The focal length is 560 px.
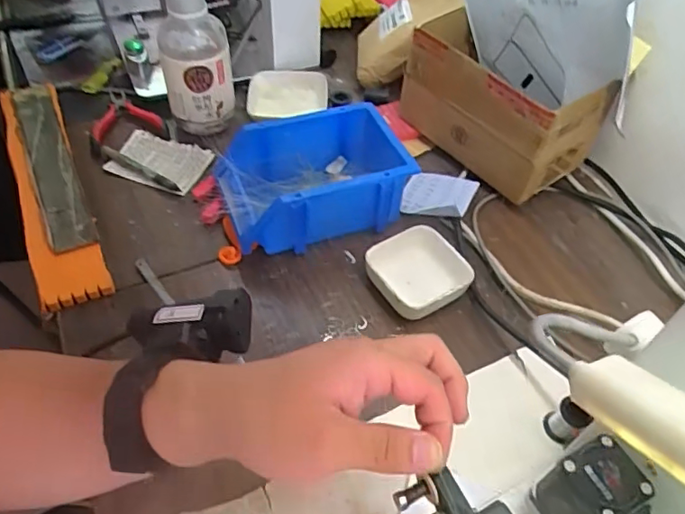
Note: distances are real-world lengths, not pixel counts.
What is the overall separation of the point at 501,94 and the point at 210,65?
30.7 centimetres

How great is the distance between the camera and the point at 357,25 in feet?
2.88

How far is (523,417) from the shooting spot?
0.48 m

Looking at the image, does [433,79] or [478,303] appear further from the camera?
[433,79]

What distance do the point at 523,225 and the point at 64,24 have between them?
0.69 m

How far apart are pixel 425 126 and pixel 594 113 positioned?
0.19 meters

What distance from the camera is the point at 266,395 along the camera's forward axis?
0.944ft

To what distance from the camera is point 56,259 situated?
515 mm

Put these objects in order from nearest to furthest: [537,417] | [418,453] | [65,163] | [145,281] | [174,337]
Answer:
[418,453] < [174,337] < [537,417] < [145,281] < [65,163]

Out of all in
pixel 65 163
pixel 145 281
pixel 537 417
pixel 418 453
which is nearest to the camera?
pixel 418 453

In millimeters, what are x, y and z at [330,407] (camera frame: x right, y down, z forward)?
(-6, 76, 283)

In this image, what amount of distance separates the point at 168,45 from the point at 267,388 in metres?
0.44

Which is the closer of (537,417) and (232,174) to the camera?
(537,417)

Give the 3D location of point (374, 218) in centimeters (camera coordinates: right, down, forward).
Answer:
(3.3, -3.9, 57.8)

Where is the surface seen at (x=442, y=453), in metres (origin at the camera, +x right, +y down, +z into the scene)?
(0.051, 0.101, 0.289)

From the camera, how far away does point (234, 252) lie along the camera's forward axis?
543 mm

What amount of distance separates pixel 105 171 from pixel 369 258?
314mm

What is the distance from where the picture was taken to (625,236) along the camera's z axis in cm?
61.4

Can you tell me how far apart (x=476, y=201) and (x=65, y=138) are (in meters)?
0.46

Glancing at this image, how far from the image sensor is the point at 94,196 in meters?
0.59

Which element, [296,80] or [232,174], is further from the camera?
[296,80]

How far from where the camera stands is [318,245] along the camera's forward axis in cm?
56.9

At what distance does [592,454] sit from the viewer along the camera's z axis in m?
0.34
